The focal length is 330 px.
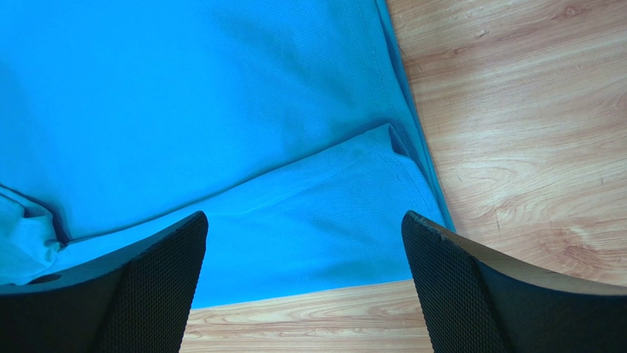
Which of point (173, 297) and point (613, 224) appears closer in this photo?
point (173, 297)

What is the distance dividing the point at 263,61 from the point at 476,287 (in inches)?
7.32

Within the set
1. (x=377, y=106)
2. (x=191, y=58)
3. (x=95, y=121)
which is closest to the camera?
(x=377, y=106)

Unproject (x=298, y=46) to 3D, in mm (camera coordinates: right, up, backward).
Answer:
(-10, 83, -208)

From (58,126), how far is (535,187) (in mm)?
385

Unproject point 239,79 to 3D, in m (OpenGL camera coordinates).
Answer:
(-0.052, 0.068, -0.227)

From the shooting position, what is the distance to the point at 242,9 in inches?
8.22

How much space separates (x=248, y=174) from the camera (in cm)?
25.4

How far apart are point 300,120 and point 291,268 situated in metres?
0.127

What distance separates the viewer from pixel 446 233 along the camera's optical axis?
11.0 centimetres

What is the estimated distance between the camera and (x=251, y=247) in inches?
10.99

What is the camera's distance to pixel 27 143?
31.3cm

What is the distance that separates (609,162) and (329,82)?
0.167 metres

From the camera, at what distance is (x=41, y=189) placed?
1.092ft

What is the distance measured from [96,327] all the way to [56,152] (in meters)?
0.313

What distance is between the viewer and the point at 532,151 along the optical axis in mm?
193

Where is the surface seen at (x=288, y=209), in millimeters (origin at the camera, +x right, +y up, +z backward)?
(-19, -26, -255)

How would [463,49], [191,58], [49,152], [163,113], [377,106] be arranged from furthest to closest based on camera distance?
1. [49,152]
2. [163,113]
3. [191,58]
4. [377,106]
5. [463,49]

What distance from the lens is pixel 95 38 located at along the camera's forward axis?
24.7cm

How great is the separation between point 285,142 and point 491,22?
0.143 meters

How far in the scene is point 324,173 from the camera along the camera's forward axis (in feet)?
0.768

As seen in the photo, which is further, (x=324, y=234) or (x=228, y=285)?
(x=228, y=285)

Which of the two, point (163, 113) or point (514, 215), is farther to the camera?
point (163, 113)
